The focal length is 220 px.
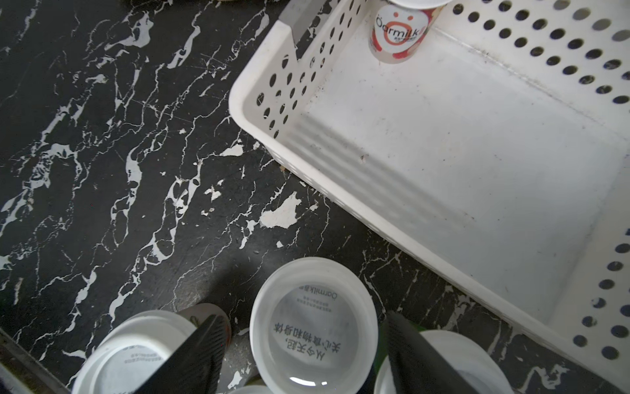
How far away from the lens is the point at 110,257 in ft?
0.675

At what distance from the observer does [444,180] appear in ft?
0.651

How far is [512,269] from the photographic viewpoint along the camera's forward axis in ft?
0.612

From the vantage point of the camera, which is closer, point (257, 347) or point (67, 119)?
point (257, 347)

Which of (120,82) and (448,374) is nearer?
(448,374)

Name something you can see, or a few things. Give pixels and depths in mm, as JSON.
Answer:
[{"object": "lone jar", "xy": [398, 30], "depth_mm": 182}, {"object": "basket", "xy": [273, 85], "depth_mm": 148}]

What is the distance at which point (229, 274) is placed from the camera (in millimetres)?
199

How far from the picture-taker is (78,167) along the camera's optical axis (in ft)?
0.718

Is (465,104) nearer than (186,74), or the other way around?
(465,104)

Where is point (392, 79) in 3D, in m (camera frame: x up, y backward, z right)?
(0.108, -0.213, 0.084)

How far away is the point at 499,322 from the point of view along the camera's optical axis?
18.4 cm

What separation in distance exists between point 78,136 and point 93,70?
0.223 ft

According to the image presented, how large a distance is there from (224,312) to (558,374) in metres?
0.278

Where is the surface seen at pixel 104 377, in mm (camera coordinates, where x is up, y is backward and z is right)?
(-92, -122, -112)

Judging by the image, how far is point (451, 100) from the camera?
0.208m

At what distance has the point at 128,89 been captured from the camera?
0.228 metres

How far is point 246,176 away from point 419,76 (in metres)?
0.189

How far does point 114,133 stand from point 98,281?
13.4 cm
